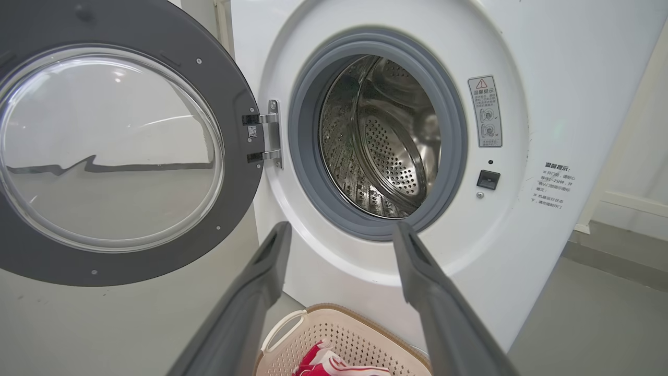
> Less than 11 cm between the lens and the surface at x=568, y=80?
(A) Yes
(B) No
(B) No
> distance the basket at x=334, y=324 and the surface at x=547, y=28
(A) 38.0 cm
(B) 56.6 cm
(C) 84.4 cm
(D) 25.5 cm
(B) 56.6 cm
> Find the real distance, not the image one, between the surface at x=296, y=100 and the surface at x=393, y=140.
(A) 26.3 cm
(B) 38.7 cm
(B) 38.7 cm
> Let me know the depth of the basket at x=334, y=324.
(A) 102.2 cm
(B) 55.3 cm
(B) 55.3 cm
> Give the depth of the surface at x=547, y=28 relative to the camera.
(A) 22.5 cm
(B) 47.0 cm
(A) 22.5 cm
